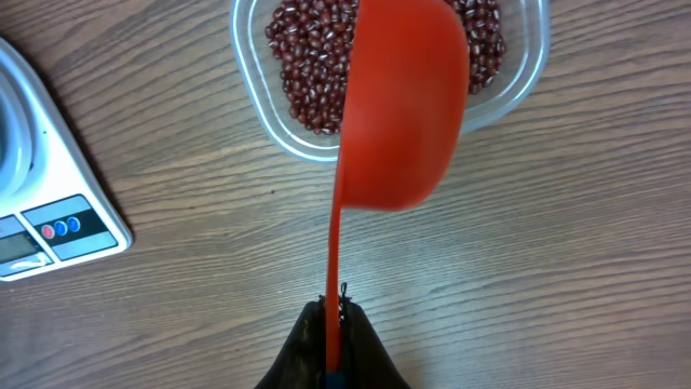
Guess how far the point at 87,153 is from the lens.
300 mm

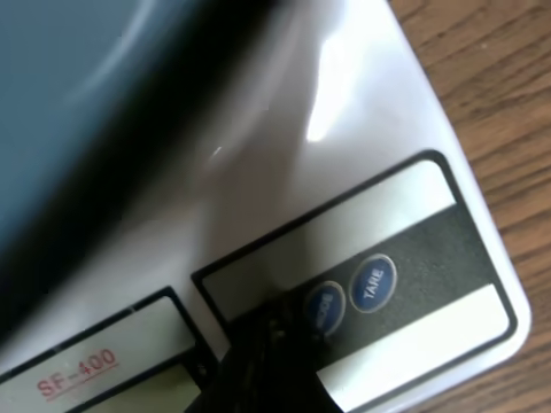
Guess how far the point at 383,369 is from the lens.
99 mm

